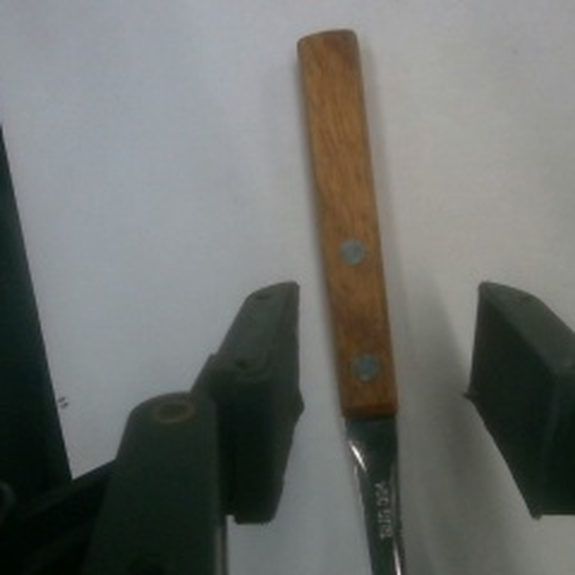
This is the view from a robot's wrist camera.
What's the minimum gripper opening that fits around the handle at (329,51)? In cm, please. Around 1.3 cm across.
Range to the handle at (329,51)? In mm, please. 135 mm from the camera.
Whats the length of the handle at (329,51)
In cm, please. It measures roughly 9.8 cm.
